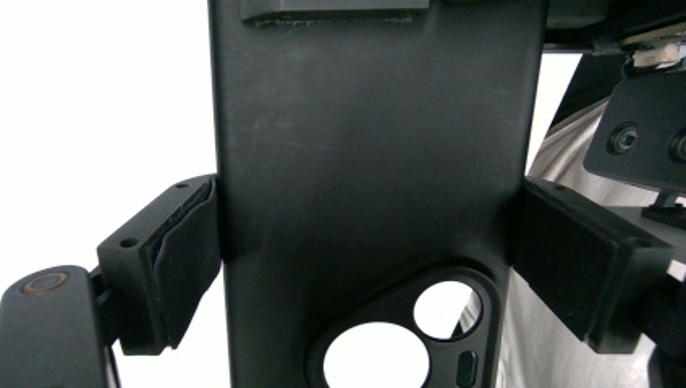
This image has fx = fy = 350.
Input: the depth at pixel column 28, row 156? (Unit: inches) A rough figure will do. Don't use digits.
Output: Seven inches
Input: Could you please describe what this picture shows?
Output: A robot gripper's two black fingers hold a black phone case with camera cutouts against a bright white background, with some pale draped fabric at the right.
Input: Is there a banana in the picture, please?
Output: No, there isn't.
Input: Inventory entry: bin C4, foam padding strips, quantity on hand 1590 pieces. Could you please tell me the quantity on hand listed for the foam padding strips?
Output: The quantity on hand is 1590 pieces.
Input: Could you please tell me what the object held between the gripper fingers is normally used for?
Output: It is normally used to protect a phone from scratches and drops.
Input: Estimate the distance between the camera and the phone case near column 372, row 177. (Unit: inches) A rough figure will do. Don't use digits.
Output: Three inches
